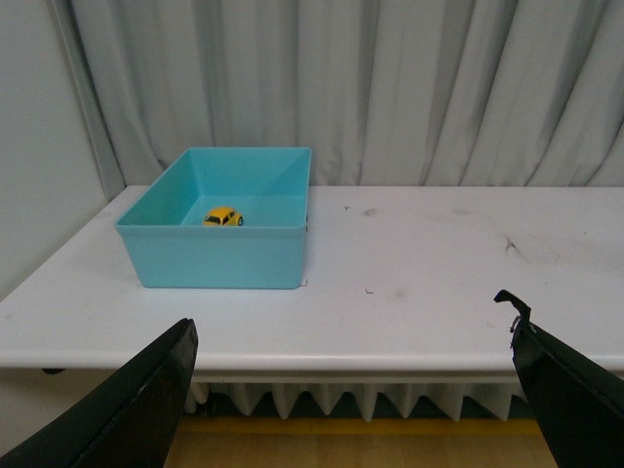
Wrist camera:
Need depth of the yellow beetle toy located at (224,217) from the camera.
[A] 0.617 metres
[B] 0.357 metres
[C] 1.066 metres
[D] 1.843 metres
A
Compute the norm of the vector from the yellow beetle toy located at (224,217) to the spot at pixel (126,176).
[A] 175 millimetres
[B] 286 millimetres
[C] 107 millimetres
B
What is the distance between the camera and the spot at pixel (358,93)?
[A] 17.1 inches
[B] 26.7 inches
B
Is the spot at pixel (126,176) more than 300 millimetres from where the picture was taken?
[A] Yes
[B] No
A
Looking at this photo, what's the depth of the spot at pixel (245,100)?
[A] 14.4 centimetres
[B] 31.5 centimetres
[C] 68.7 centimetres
C
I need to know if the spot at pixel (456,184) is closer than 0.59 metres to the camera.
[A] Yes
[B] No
B
